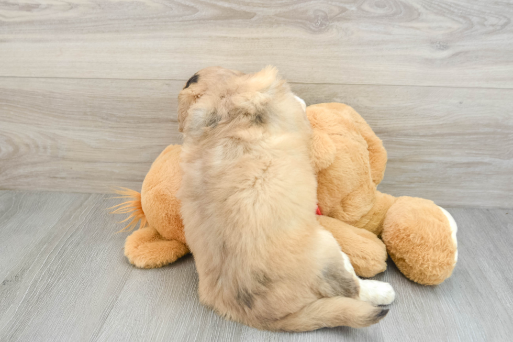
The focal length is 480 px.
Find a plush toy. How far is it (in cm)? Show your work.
Pixel: (335, 197)
Edges: (118, 192), (450, 216)
Size in pixels = √((450 - 118)² + (216 - 192)²) = 333 px
Physical size ≈ 38.0 cm
Distance from the camera = focal length · physical size / size in pixels = 480 · 38.0 / 333 = 54.8 cm
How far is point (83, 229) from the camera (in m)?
0.66
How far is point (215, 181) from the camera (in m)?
0.47
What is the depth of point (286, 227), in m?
0.47
